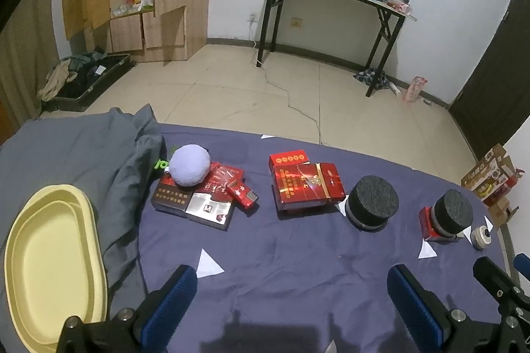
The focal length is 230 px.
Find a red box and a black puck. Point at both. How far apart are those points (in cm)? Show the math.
Red box: pixel (306, 186), depth ≈ 27.8 cm
Black puck: pixel (372, 203), depth ≈ 27.9 cm
Gap in the image plane ≈ 8.9 cm
Depth gap = 27.9 − 27.8 = 0.1 cm
Distance = √(gap in the image plane² + depth gap²) = √(8.9² + 0.1²) = 8.9 cm
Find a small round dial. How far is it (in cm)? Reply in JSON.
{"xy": [481, 238], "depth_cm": 32.7}
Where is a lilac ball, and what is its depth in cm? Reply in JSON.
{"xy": [190, 170], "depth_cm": 25.7}
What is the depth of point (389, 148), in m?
1.16
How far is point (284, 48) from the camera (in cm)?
157.5
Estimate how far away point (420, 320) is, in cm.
6.9
